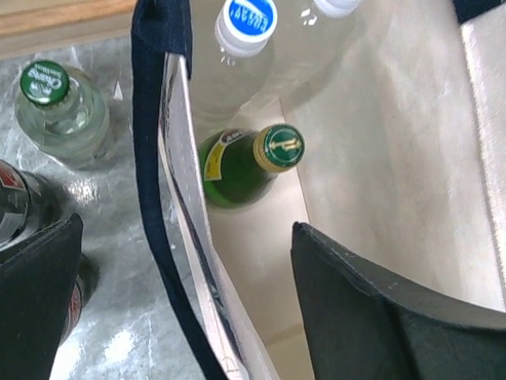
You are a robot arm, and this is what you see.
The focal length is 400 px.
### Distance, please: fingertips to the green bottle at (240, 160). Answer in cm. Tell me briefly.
About 12.3 centimeters straight-line.

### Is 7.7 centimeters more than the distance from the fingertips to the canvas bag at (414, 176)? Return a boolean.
false

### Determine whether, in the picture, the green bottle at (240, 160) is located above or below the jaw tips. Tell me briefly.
The green bottle at (240, 160) appears above the jaw tips in the picture.

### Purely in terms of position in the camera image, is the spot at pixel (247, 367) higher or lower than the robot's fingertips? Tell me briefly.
In the camera image, the spot at pixel (247, 367) appears lower than the robot's fingertips.

